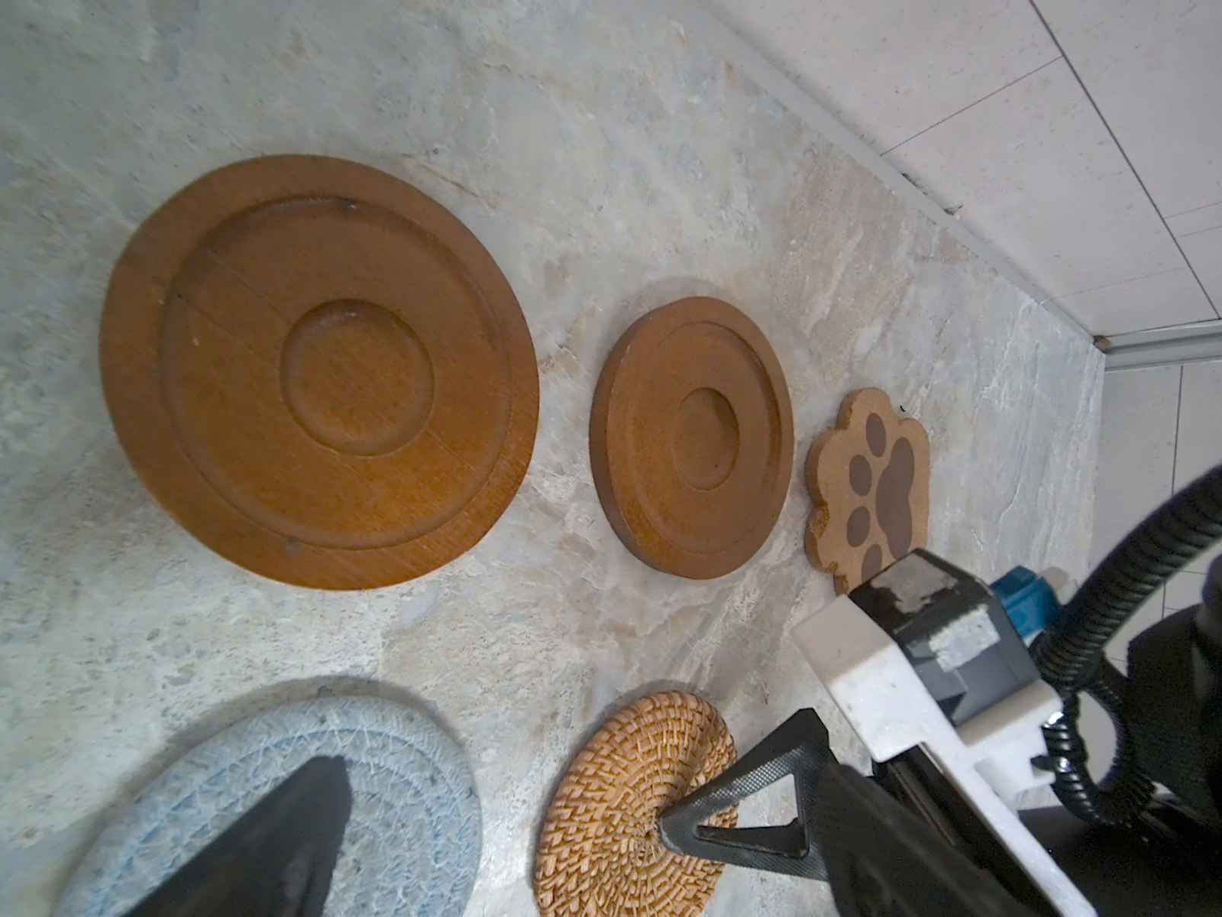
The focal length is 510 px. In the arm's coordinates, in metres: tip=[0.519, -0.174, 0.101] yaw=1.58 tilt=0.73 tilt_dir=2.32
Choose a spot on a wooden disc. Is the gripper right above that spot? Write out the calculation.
Wooden disc: at (321, 369)
Spot straight below the gripper: (430, 654)
Offset right in the image ≈ -0.033 m
Offset up in the image ≈ 0.081 m
Image right, in the arm's axes = (cos(yaw), sin(yaw)) = (cos(1.58), sin(1.58)) = (-0.009, 1.000)
Image up, in the arm's axes = (-sin(yaw), cos(yaw)) = (-1.000, -0.009)
Move = offset right · image right + offset up · image up = -0.033 · (-0.009, 1.000) + 0.081 · (-1.000, -0.009) = (-0.081, -0.034) m
Target = tip + move = (0.519, -0.174) + (-0.081, -0.034) = (0.438, -0.208) m
Distance to move = √((-0.081)² + (-0.034)²) = 0.088 m
Lined up (within 0.02 m)? 0.088 ≥ 0.02, so no
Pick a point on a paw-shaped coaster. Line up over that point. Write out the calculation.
Paw-shaped coaster: at (868, 480)
Spot straight below the gripper: (430, 654)
Offset right in the image ≈ 0.246 m
Offset up in the image ≈ 0.055 m
Image right, in the arm's axes = (cos(yaw), sin(yaw)) = (cos(1.58), sin(1.58)) = (-0.009, 1.000)
Image up, in the arm's axes = (-sin(yaw), cos(yaw)) = (-1.000, -0.009)
Move = offset right · image right + offset up · image up = 0.246 · (-0.009, 1.000) + 0.055 · (-1.000, -0.009) = (-0.057, 0.246) m
Target = tip + move = (0.519, -0.174) + (-0.057, 0.246) = (0.462, 0.072) m
Distance to move = √((-0.057)² + 0.246²) = 0.253 m
Already lined up (within 0.02 m)? 0.253 ≥ 0.02, so no
